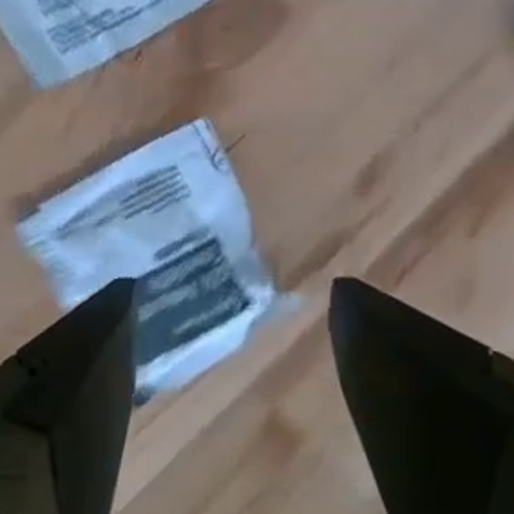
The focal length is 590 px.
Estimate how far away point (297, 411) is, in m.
0.16
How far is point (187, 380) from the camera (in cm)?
15.7
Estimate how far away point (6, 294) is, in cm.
15.5
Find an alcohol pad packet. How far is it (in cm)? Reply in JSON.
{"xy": [149, 223], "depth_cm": 15.2}
